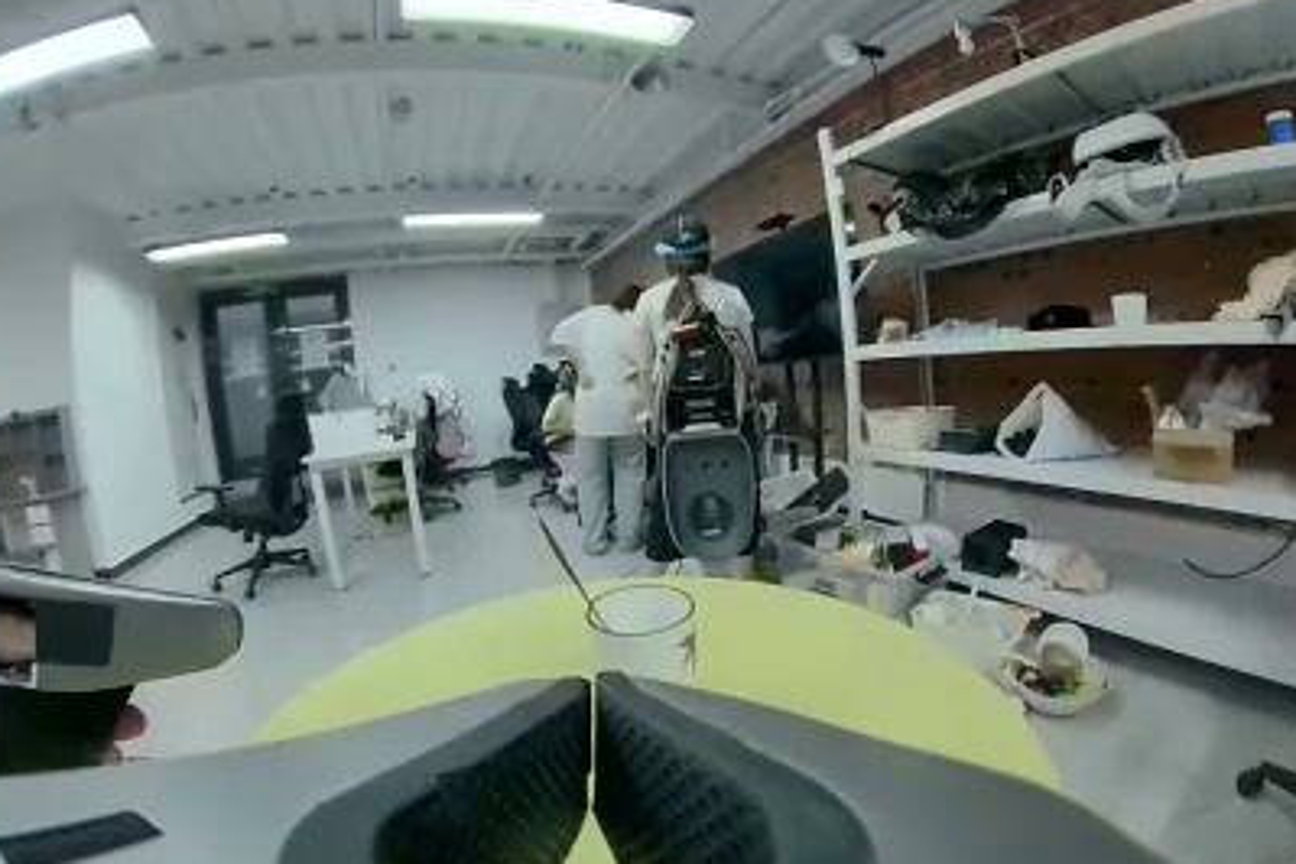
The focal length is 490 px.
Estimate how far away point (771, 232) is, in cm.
298.1
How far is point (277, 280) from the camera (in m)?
5.309
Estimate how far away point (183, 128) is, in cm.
257.4
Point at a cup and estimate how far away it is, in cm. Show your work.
Position in the image: (664, 644)
Edge pixels: (592, 635), (696, 635)
Apparent span = 696 - 592 = 104 px
Actual span ≈ 7.7 cm
Distance from the camera = focal length · actual span / apparent span = 490 · 7.7 / 104 = 36.3 cm
